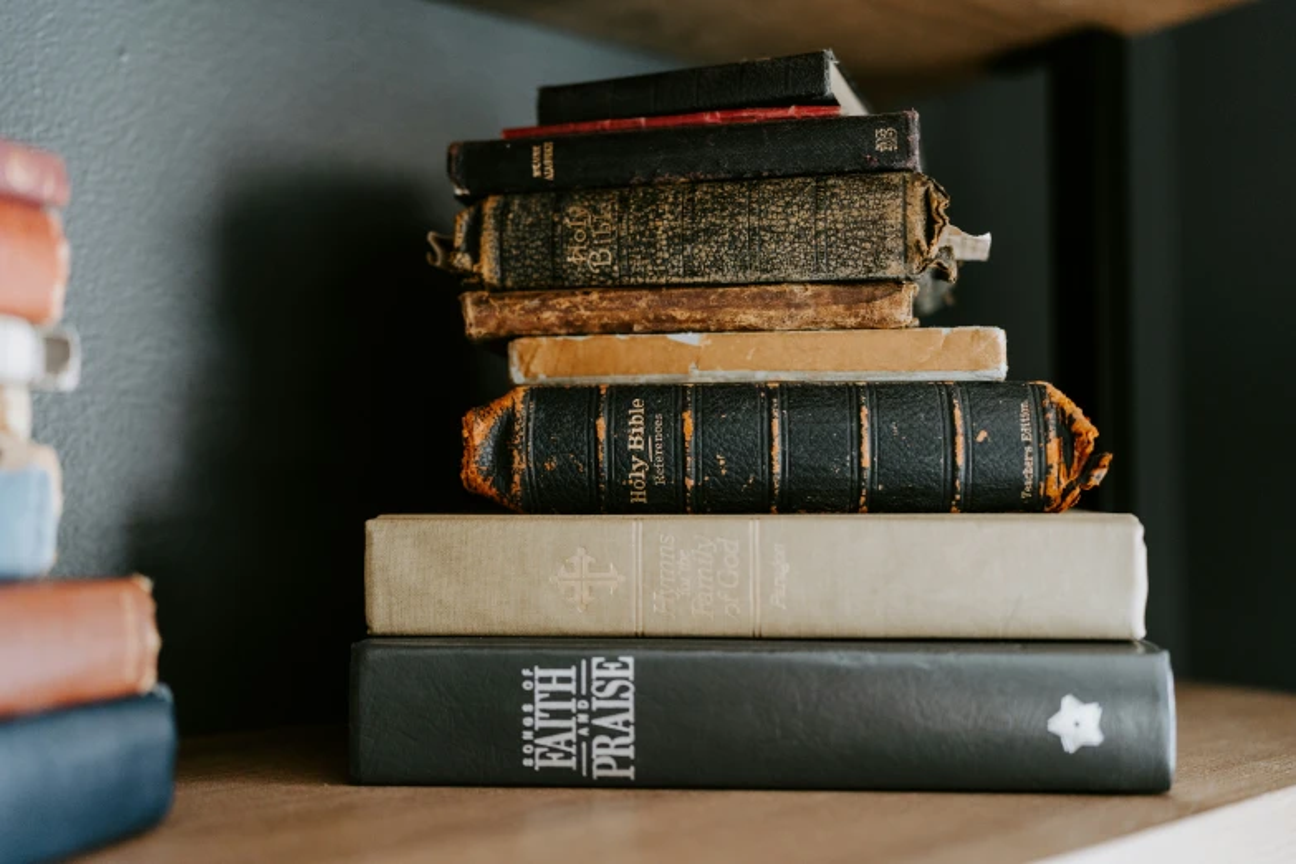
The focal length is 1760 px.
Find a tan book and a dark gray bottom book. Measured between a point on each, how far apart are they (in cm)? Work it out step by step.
Tan book: at (755, 573), depth ≈ 45.7 cm
Dark gray bottom book: at (762, 712), depth ≈ 44.8 cm
Difference in the image plane ≈ 3.5 cm
Depth difference = 45.7 - 44.8 = 0.9 cm
Total distance = sqrt(difference in the image plane^2 + depth difference^2) = sqrt(3.5^2 + 0.9^2) = 3.6 cm
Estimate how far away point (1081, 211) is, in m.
0.613
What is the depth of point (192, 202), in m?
0.533
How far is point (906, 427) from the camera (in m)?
0.472
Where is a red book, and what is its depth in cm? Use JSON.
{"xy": [681, 121], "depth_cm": 50.6}
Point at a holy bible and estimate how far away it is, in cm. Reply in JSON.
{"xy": [785, 451], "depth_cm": 47.3}
